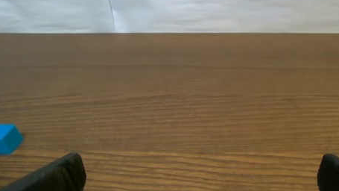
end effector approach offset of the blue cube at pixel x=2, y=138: 154 mm
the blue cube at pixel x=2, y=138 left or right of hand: left
